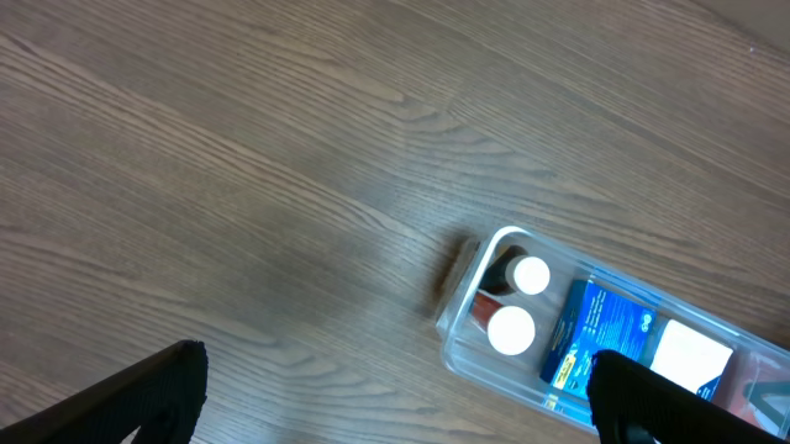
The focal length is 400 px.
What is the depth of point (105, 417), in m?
0.064
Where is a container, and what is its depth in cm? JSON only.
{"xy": [753, 392], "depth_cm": 39.7}
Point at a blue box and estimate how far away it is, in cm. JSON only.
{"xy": [605, 322], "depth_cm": 40.1}
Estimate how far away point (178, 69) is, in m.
0.395
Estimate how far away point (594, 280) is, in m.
0.410
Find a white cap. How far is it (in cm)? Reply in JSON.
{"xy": [511, 324], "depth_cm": 28.3}
